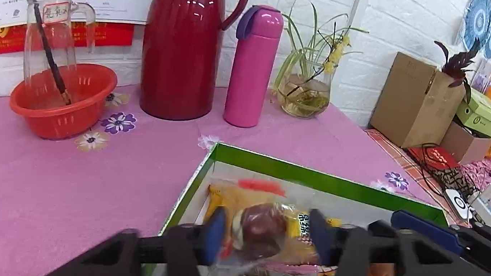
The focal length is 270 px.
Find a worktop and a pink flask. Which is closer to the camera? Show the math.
Worktop: pixel (80, 186), depth ~ 25.3 cm
Pink flask: pixel (253, 66), depth ~ 38.8 cm
Depths: 25.3 < 38.8
Answer: worktop
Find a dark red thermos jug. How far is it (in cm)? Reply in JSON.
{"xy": [189, 30], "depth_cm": 35.4}
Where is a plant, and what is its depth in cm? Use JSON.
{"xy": [307, 92], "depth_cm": 50.9}
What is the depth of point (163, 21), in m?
0.341
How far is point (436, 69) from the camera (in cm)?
57.6
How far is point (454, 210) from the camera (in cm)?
50.9
